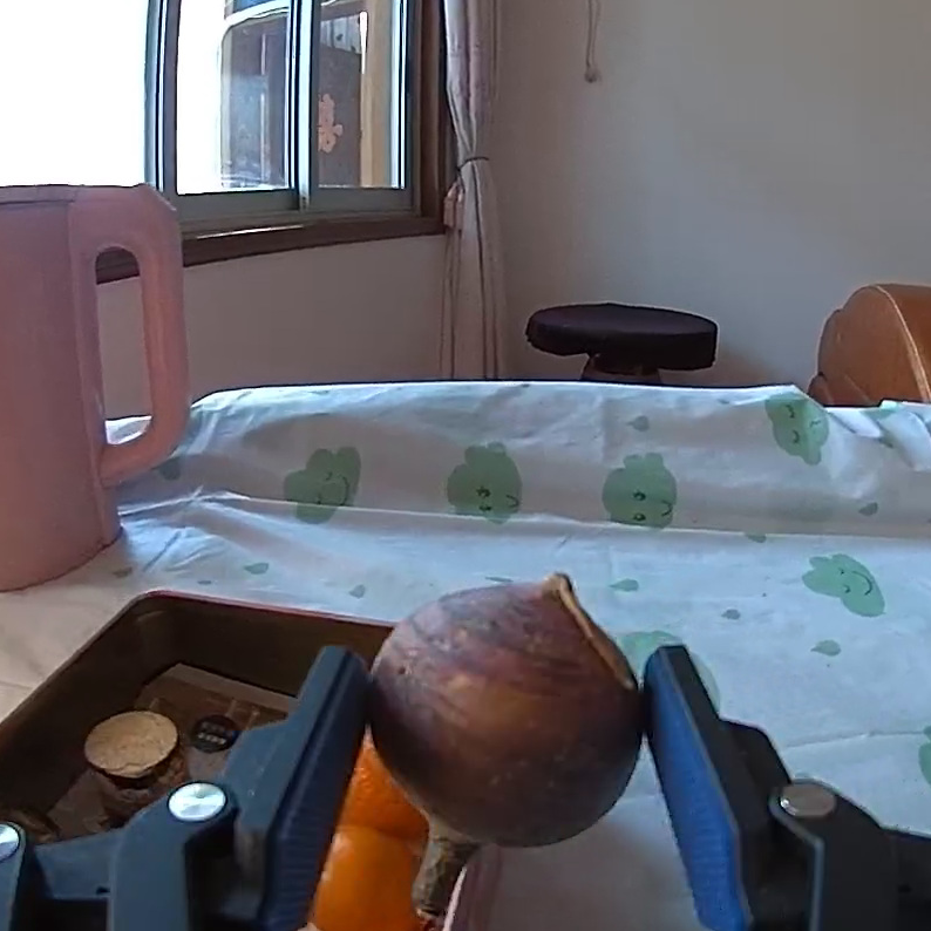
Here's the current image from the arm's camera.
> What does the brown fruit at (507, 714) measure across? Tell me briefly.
I'd put it at 0.042 m.
